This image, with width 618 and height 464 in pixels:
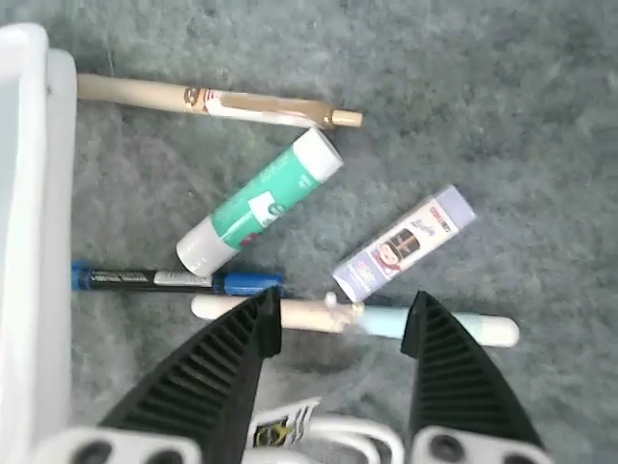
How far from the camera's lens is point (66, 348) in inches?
6.08

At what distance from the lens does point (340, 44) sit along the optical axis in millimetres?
182

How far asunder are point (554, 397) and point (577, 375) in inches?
0.52

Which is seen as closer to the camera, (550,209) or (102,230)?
(550,209)

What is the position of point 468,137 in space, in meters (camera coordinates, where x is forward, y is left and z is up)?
(0.176, -0.061, 0.038)

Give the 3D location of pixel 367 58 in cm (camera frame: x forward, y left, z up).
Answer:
(18.0, -2.0, 7.2)

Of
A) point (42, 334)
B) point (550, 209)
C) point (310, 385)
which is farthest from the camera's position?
point (310, 385)

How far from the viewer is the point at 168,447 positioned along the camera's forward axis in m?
0.075

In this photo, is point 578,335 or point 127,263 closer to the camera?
point 578,335

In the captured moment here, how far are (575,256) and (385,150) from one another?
0.086 m

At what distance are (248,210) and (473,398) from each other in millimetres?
119

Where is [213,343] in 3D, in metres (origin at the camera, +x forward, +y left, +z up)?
(0.106, 0.025, -0.027)

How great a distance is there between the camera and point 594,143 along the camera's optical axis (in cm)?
16.6

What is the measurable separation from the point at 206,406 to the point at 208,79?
0.153m

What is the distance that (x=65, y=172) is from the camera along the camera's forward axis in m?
0.158

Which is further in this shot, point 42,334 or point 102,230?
point 102,230

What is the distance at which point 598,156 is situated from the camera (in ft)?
0.547

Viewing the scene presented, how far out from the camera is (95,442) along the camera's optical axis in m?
0.072

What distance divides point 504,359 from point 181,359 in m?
0.140

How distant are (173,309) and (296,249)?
7.1 cm

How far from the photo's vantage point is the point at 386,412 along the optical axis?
0.197 meters

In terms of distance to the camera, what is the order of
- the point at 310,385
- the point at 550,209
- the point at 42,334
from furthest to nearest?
the point at 310,385 > the point at 550,209 > the point at 42,334

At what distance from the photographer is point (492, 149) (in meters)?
0.174
